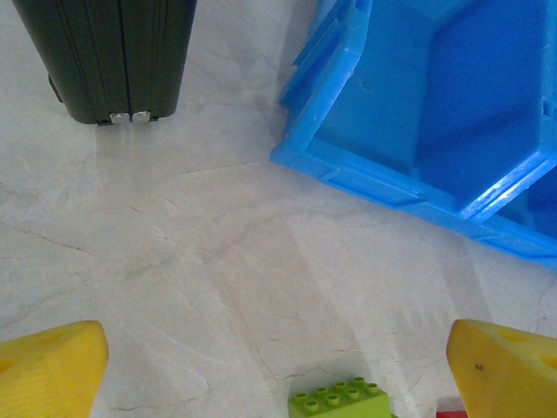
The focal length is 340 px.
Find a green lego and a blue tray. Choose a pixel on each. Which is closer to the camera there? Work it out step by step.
Green lego: at (359, 398), depth ≈ 23.3 cm
Blue tray: at (420, 100), depth ≈ 33.1 cm
Depths: 23.3 < 33.1
Closer: green lego
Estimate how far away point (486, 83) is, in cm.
26.8
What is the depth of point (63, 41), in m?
0.13
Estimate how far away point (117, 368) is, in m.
0.21
